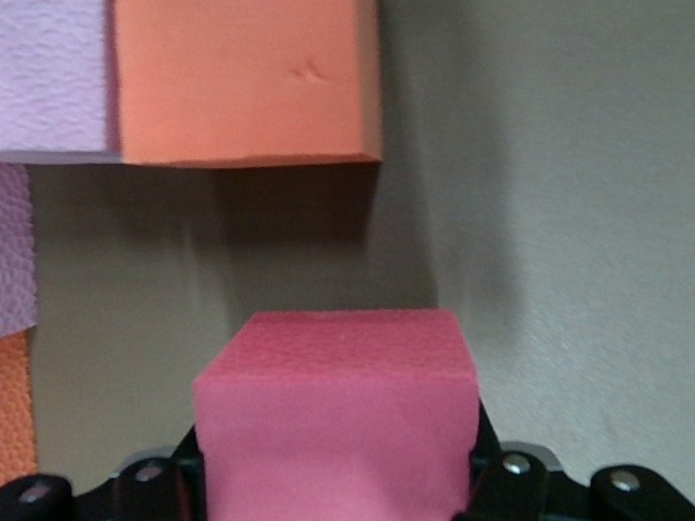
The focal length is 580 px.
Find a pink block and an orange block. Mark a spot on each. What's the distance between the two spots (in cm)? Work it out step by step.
Pink block: at (338, 417), depth ≈ 11.8 cm
Orange block: at (249, 39), depth ≈ 13.5 cm
Gap in the image plane ≈ 8.6 cm
Depth gap = 13.5 - 11.8 = 1.7 cm
Straight-line distance = sqrt(gap in the image plane^2 + depth gap^2) = sqrt(8.6^2 + 1.7^2) = 8.8 cm
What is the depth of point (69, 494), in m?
0.11
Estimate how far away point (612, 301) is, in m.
0.19
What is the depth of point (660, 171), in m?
0.18
